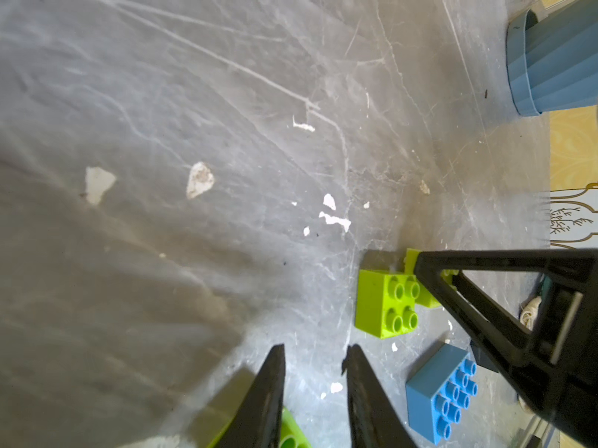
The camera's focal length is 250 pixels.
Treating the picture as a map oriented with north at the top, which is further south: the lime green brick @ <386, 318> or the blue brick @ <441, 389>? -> the blue brick
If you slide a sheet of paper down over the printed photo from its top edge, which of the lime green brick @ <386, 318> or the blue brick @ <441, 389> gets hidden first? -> the lime green brick
